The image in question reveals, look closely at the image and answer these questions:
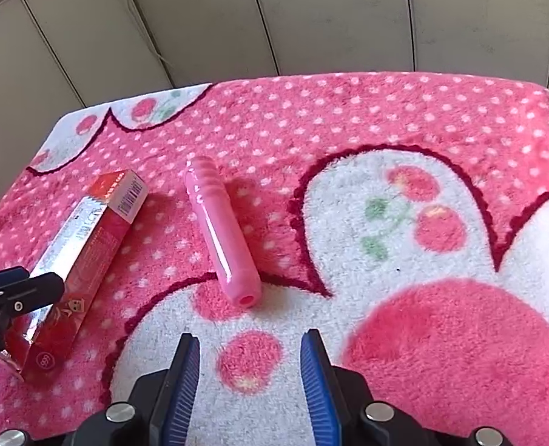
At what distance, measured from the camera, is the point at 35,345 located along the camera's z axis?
0.582ft

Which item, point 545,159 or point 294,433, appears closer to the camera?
point 294,433

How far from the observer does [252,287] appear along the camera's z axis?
183mm

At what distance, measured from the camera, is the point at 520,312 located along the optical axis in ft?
0.489

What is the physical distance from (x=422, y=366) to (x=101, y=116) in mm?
388

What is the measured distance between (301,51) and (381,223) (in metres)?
0.918

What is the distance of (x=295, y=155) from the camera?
258 mm

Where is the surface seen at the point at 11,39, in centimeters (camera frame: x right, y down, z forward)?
(-57.2, -42.5, 60.3)

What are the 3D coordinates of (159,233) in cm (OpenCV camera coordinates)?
(-7.6, 0.7, 24.2)

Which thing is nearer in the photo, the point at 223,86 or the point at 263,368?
the point at 263,368

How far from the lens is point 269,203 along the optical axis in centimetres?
23.5

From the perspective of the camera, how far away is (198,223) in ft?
0.785

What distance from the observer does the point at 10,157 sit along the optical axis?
65.8cm

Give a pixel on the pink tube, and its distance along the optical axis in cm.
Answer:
(222, 241), 20.0 cm

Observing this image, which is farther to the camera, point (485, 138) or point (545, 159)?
point (485, 138)

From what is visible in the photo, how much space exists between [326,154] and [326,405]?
0.192 metres

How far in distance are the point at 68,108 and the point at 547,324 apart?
98.2cm

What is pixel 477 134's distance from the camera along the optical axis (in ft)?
0.753
